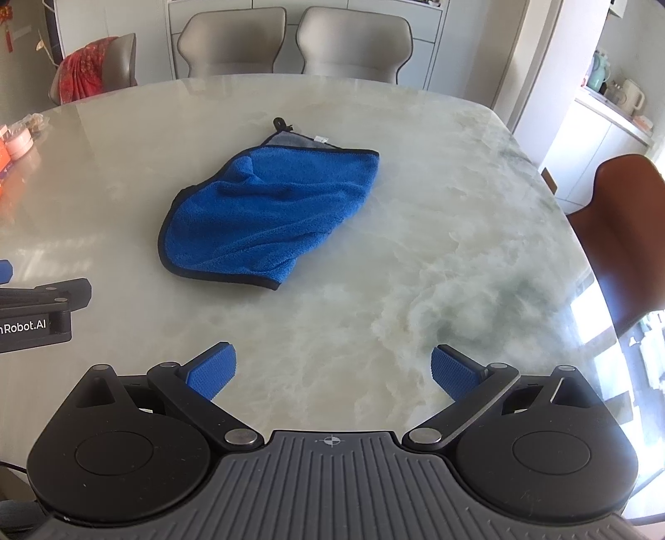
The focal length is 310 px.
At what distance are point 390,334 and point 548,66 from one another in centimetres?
140.5

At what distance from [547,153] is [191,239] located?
5.410 ft

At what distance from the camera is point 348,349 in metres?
0.271

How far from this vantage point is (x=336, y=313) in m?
0.291

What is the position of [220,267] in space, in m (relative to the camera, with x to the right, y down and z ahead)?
(-0.109, -0.005, 0.290)

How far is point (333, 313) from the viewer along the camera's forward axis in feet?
0.957

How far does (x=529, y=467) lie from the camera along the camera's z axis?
0.134 feet

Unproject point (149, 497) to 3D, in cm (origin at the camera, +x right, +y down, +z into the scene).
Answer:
(-3.1, 3.8, 3.5)

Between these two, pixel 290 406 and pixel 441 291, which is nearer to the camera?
pixel 290 406

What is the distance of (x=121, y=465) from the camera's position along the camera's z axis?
0.132ft

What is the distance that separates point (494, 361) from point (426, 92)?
2.213 ft

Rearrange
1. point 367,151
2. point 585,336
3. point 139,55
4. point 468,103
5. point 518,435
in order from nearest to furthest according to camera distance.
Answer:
point 518,435, point 585,336, point 367,151, point 468,103, point 139,55

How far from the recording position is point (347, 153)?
41.9cm

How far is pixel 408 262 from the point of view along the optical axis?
13.17 inches

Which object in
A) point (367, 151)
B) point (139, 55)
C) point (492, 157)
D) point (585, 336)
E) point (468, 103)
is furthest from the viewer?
point (139, 55)

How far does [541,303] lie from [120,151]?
0.695 meters

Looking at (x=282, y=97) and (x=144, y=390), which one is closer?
(x=144, y=390)

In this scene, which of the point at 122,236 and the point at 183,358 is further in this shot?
the point at 122,236

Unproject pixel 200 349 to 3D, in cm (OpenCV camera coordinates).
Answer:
(-11.9, 6.9, 25.6)

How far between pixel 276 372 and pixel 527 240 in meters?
0.374

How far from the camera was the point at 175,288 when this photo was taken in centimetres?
28.9

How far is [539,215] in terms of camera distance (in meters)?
0.417

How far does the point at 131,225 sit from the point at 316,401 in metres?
0.308
